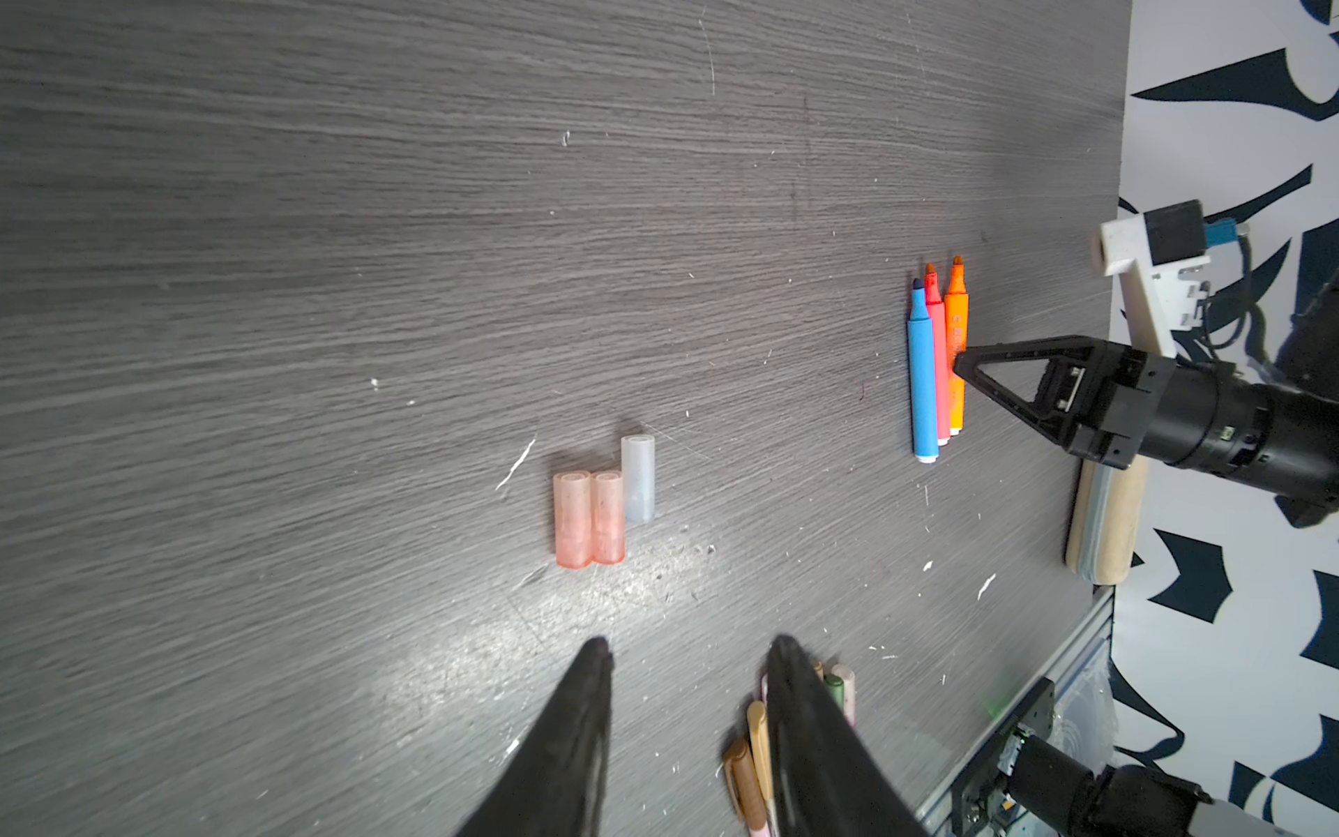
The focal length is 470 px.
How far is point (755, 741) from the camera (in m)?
0.27
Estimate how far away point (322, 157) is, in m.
0.15
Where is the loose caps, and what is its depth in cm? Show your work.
Position in the image: (607, 517)
Edge pixels: (607, 471), (610, 564)
Size in pixels = sqrt((610 - 607)^2 + (564 - 471)^2) = 93 px
Actual size: about 3.9 cm
Depth = focal length * actual size / size in pixels = 470 * 3.9 / 93 = 19.7 cm
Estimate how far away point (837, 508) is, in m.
0.31
